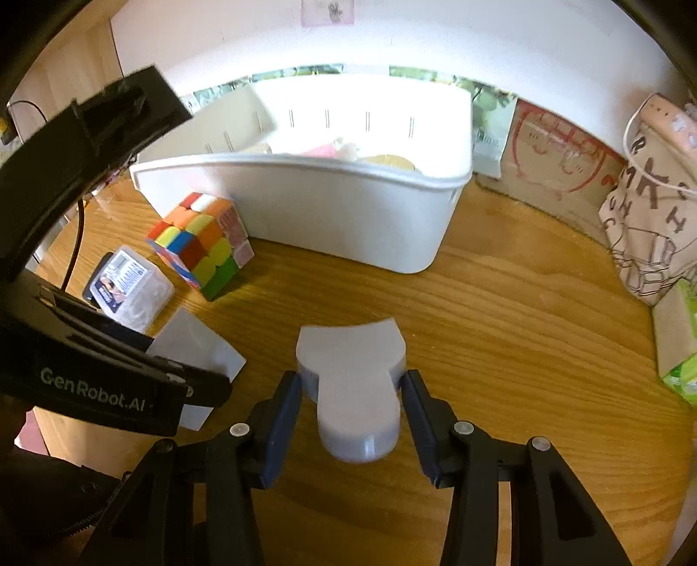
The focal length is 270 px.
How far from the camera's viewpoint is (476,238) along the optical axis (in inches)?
8.16

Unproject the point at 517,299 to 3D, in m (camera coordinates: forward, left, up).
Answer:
(0.176, -0.124, 0.007)

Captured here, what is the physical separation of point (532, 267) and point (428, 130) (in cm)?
21.6

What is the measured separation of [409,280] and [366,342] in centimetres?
8.1

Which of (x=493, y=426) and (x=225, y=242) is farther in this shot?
(x=225, y=242)

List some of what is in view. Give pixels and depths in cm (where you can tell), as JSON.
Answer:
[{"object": "printed fabric bag", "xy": [649, 218]}, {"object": "green tissue pack", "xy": [680, 344]}, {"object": "cardboard box", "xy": [562, 170], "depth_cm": 23.3}, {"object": "white plastic bin", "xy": [305, 209], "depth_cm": 15.8}]

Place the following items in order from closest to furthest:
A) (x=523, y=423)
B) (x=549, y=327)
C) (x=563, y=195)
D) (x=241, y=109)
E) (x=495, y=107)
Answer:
(x=523, y=423) < (x=549, y=327) < (x=495, y=107) < (x=563, y=195) < (x=241, y=109)

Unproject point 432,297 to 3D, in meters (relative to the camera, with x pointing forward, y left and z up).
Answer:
(0.180, -0.055, 0.007)

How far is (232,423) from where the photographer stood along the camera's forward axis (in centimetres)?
14.0

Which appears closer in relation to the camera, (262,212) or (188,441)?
(188,441)

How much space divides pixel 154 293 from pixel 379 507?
215mm

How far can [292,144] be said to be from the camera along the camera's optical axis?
30.5 centimetres

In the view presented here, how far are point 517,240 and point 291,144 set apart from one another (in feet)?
0.974

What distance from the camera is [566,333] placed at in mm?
159

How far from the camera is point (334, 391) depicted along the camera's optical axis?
103 mm

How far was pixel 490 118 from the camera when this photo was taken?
0.231 m

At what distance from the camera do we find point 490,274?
188 millimetres

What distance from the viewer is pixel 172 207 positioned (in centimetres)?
20.9
